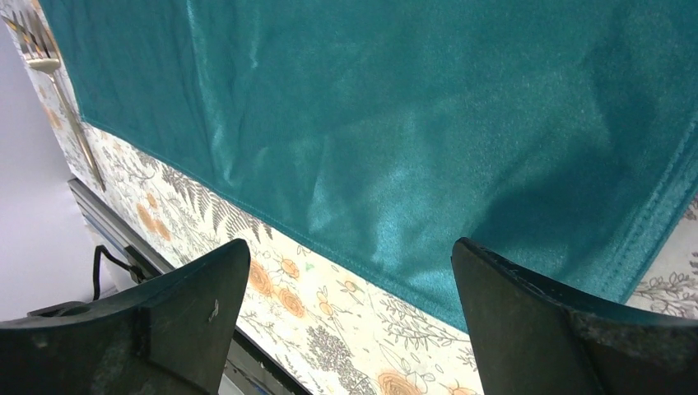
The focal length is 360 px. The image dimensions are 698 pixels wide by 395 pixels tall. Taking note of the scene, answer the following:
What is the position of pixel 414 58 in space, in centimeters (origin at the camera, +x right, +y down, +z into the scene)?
(2.3, -5.3, 13.2)

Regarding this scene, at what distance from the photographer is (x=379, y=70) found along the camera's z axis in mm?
143

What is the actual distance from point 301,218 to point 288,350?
6.66 inches

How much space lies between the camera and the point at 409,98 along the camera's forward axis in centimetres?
14.0

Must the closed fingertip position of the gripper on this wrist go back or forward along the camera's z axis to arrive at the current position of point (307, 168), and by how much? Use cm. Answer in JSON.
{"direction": "forward", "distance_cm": 4.8}

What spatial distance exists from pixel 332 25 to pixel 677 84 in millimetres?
116

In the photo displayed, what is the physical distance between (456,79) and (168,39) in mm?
196

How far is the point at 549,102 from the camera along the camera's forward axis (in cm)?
11.1

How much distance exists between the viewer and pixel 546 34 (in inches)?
4.07

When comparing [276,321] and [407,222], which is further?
[276,321]

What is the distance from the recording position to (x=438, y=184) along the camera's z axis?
0.149 m

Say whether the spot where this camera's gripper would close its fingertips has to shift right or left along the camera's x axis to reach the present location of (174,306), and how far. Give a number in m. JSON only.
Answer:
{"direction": "left", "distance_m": 0.043}

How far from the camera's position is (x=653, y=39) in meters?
0.090

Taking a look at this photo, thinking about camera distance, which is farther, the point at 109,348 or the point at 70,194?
the point at 70,194

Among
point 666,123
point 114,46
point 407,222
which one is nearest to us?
point 666,123

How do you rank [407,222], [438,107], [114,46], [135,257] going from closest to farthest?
1. [438,107]
2. [407,222]
3. [114,46]
4. [135,257]

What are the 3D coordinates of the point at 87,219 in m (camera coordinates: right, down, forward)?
(-0.486, 0.032, 0.646)

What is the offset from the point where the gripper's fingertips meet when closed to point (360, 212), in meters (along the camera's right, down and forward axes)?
(0.005, -0.013, 0.036)

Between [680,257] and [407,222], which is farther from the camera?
[407,222]

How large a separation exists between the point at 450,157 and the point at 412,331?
0.111 meters

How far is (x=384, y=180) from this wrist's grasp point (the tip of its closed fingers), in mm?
36

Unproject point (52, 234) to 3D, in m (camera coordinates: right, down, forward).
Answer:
(-0.548, 0.059, 0.642)

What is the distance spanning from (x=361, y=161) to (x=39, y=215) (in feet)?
2.320

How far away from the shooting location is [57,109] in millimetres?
468

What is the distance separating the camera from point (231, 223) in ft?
0.946

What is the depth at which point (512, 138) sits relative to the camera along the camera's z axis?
0.402ft

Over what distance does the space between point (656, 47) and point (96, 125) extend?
1.550 feet
